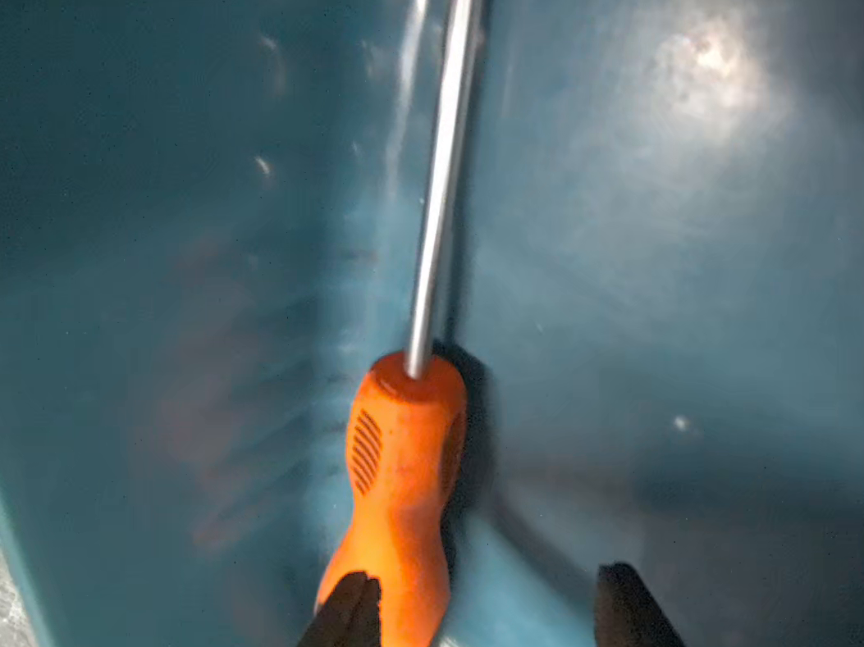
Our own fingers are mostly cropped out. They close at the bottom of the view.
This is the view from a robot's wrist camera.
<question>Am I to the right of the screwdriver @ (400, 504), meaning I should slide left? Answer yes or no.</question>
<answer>Yes.</answer>
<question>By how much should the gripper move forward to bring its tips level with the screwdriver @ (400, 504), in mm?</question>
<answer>16 mm.</answer>
